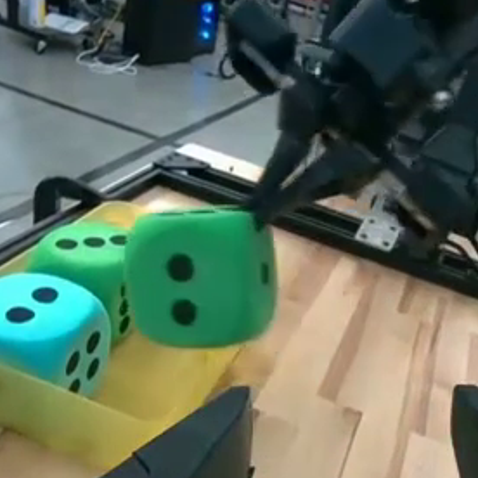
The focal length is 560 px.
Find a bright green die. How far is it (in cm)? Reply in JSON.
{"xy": [203, 279], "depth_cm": 32.4}
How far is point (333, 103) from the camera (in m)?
0.330
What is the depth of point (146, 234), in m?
0.317
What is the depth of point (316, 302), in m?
0.613
